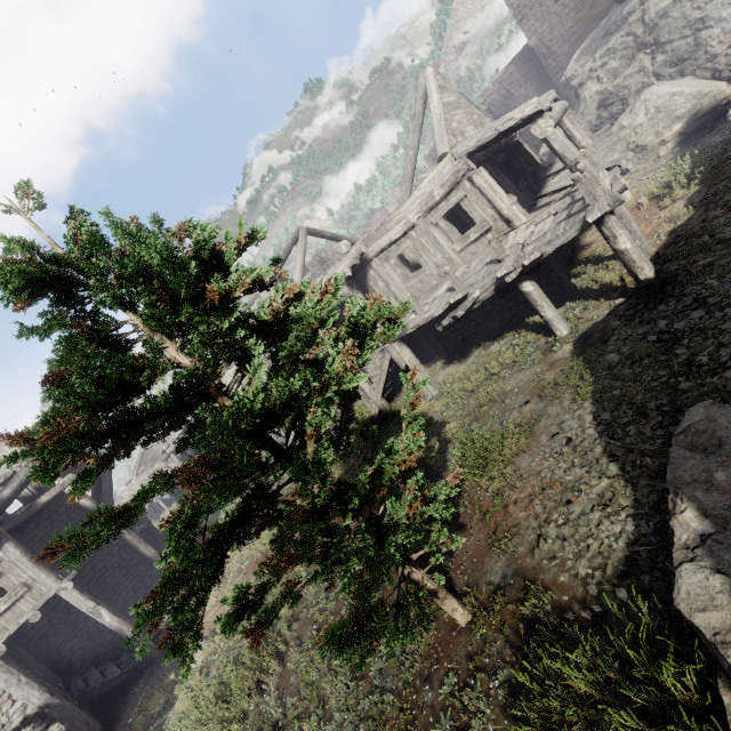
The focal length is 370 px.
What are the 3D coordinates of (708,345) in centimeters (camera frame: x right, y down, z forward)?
(596, -35, 635)

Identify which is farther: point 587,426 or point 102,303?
point 587,426

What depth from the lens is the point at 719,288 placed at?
715cm

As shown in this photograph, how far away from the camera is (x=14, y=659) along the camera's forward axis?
12180mm

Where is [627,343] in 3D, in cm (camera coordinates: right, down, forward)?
(565, -48, 788)

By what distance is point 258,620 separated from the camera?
391cm

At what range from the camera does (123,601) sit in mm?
16781

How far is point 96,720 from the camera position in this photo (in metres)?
11.6

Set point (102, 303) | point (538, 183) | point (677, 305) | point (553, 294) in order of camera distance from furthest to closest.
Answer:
point (538, 183), point (553, 294), point (677, 305), point (102, 303)

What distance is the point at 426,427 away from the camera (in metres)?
11.8

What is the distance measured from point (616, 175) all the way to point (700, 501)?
847 cm

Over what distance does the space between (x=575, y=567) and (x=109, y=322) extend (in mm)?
6886

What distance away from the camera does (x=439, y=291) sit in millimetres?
12078

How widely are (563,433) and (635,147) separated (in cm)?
1451

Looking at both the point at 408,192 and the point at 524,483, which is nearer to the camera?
the point at 524,483

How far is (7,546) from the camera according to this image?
11984mm

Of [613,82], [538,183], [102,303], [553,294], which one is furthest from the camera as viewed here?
[613,82]

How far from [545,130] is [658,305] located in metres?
5.48

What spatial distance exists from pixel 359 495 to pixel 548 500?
132 inches

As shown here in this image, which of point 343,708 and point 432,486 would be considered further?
point 432,486

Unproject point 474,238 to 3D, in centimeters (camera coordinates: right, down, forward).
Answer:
(352, -411, 1178)

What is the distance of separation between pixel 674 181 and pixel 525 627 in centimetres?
1362

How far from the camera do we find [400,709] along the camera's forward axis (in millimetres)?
5477
